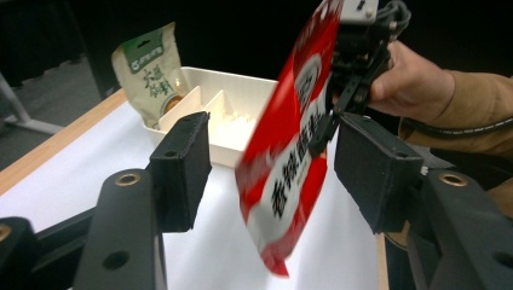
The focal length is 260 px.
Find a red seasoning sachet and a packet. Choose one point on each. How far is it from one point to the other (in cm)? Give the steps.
Red seasoning sachet: at (280, 175), depth ≈ 19.7 cm
Packet: at (147, 65), depth ≈ 40.3 cm
Gap in the image plane ≈ 23.6 cm
Depth gap = 40.3 - 19.7 = 20.6 cm
Distance = √(gap in the image plane² + depth gap²) = √(23.6² + 20.6²) = 31.3 cm
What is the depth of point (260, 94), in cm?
46.3
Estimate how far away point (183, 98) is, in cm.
45.3
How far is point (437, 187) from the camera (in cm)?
6.7
